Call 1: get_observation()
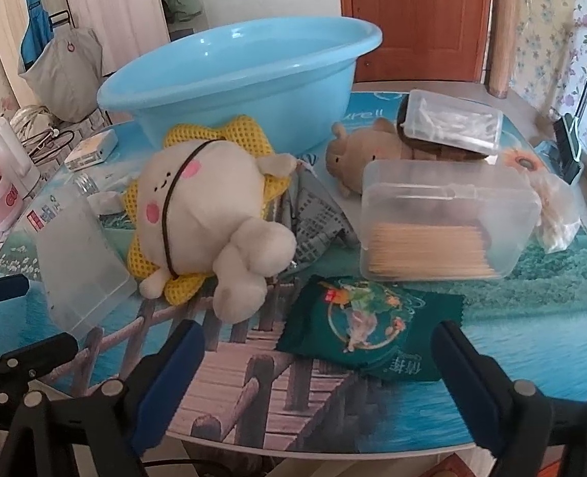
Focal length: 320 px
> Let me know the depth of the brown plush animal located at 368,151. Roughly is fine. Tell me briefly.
7 in.
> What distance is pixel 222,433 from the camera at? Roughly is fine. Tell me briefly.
5 in, roughly.
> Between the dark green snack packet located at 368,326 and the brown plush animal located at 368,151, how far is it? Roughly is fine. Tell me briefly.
Somewhere around 4 in.
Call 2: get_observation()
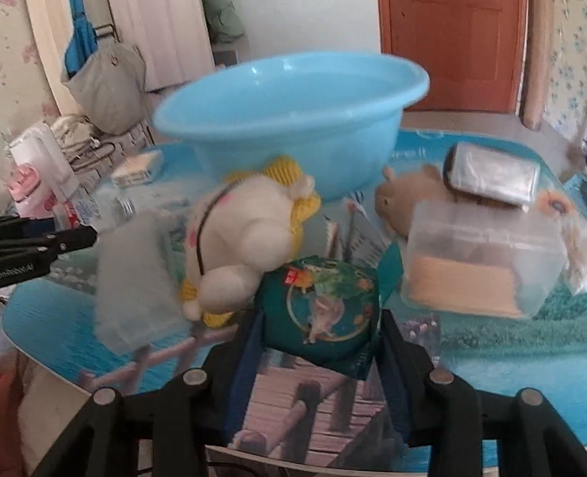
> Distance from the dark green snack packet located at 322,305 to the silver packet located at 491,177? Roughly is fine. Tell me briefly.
Straight line: 4 in.
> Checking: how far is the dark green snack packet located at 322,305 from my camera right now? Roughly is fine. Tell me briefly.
I'd estimate 5 in.
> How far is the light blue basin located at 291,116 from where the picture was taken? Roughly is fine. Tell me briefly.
Depth: 7 in.
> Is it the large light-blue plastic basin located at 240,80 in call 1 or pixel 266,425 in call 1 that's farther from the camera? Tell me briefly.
The large light-blue plastic basin located at 240,80 in call 1 is further away.
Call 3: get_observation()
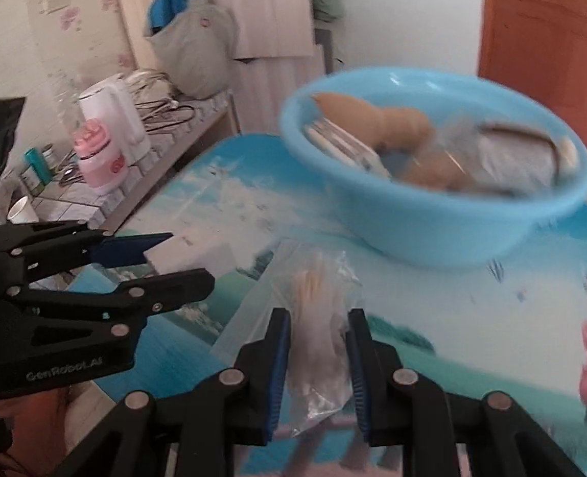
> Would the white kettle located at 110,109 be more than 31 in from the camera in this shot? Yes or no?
No.
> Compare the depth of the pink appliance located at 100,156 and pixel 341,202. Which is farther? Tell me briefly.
The pink appliance located at 100,156 lies farther out.
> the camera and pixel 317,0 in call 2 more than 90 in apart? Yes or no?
No.
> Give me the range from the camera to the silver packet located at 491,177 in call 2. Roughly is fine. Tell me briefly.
It's 6 in away.
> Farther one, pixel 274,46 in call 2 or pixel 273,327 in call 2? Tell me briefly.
Pixel 274,46 in call 2 is the farther one.
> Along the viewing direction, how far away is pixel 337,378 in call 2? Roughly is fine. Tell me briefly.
Roughly 6 in from the viewpoint.
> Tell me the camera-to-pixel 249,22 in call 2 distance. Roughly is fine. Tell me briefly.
I'd estimate 52 in.
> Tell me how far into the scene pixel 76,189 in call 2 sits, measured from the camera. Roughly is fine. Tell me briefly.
I'd estimate 27 in.
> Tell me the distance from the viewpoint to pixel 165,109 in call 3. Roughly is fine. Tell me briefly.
Its depth is about 35 in.
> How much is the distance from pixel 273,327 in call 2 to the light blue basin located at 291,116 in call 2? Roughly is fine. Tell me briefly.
They're about 5 in apart.
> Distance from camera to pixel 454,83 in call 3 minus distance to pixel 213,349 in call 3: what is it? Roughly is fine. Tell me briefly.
Pixel 454,83 in call 3 is 3 in farther back.
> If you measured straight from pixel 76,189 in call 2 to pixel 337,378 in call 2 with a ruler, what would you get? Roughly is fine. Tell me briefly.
Looks like 32 in.
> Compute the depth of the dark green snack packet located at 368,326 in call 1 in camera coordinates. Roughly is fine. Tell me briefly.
Depth: 6 in.
